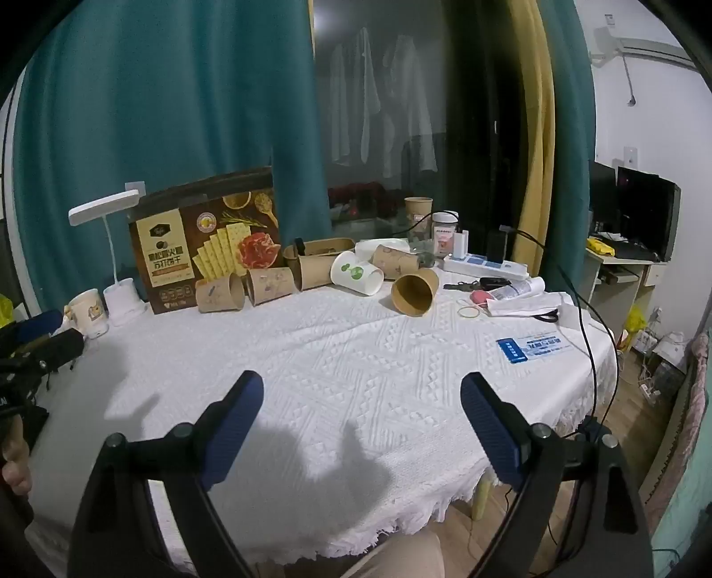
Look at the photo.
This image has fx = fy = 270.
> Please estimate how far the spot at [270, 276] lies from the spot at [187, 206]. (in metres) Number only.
0.228
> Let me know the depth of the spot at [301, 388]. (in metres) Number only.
0.316
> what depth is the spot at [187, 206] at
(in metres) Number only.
0.438
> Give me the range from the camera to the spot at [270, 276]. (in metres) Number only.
0.503
